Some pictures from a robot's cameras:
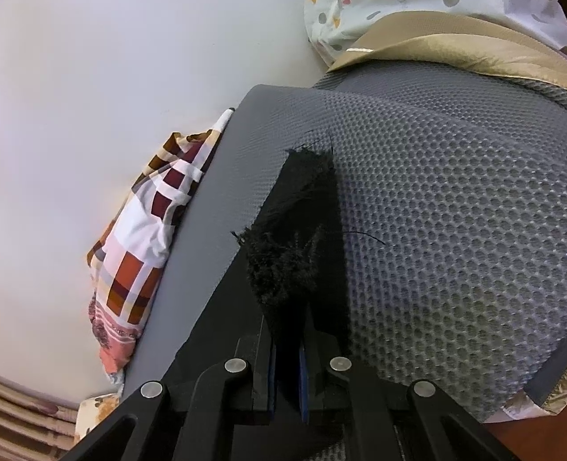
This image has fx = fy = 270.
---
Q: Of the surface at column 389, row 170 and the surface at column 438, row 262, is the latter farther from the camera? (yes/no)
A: No.
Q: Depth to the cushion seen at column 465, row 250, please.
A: Around 10.2 centimetres.
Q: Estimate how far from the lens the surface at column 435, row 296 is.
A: Around 10.7 centimetres.
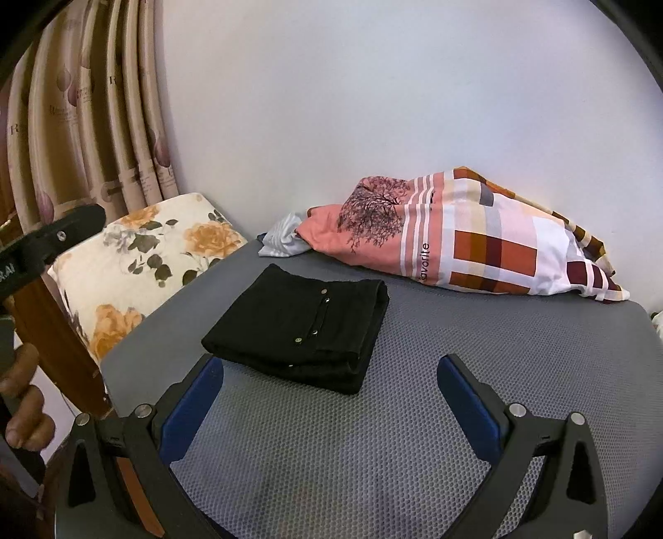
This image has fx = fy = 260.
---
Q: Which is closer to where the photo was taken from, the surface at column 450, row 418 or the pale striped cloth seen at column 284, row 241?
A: The surface at column 450, row 418.
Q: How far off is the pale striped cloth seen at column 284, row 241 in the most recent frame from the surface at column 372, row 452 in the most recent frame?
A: Around 50.8 centimetres.
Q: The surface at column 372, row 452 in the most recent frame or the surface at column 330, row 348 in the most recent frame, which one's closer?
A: The surface at column 372, row 452 in the most recent frame.
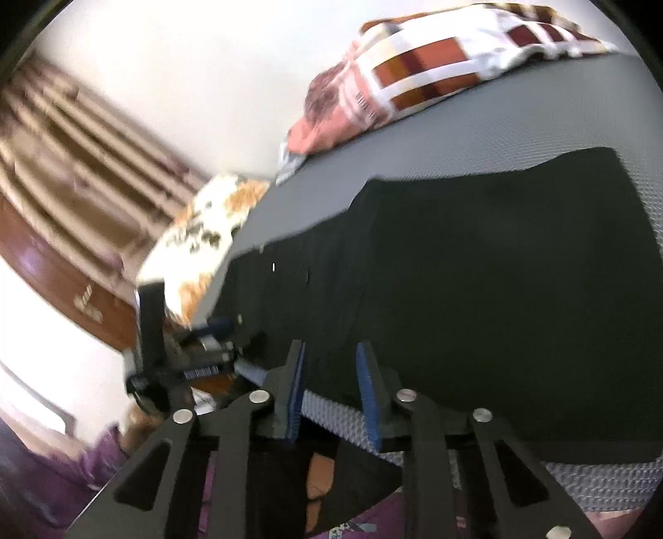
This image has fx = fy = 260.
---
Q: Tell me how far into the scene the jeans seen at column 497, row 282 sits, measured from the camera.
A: Around 12.9 centimetres.
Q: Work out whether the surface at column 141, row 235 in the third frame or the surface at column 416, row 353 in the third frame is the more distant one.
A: The surface at column 141, row 235 in the third frame.
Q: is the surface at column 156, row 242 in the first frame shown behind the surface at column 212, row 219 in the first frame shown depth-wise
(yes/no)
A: Yes.
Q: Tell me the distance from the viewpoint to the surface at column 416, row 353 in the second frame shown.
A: Around 33.8 centimetres.
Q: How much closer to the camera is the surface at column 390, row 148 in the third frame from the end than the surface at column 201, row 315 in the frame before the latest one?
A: 31.9 centimetres.
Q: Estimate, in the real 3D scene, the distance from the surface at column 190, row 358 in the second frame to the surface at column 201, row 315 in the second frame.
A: Around 12.1 centimetres.
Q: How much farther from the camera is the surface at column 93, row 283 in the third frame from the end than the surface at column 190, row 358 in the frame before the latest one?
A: 26.1 centimetres.
